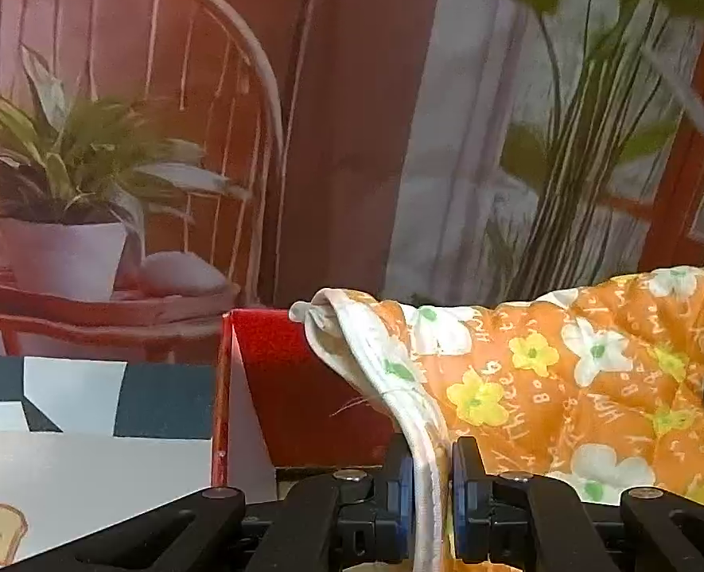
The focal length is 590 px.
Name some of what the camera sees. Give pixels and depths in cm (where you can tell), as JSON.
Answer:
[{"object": "counter", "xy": [3, 487], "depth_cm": 32.0}, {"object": "quilted cloth", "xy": [568, 399]}, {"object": "red box", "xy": [274, 407], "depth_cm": 32.5}]

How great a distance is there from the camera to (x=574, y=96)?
0.502 m

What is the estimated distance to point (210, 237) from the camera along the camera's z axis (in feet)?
1.771

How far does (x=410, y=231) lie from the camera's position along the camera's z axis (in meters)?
0.564

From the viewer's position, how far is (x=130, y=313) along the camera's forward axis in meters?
0.564

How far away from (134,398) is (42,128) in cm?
25.2

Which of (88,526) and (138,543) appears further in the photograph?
(88,526)

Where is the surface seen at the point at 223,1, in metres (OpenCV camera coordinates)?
(-0.109, -0.227, 0.431)

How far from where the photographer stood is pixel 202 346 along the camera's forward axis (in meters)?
0.596

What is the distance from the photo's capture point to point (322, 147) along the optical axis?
50.9cm

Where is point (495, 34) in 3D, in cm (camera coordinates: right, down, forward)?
(11.8, -21.9, 46.8)

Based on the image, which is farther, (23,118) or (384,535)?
(23,118)

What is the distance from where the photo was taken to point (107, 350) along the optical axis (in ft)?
1.906

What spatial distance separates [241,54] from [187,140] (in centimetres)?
8.7

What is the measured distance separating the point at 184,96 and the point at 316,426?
29.9 cm

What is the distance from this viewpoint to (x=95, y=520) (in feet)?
1.030

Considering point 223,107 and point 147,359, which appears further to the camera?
point 147,359
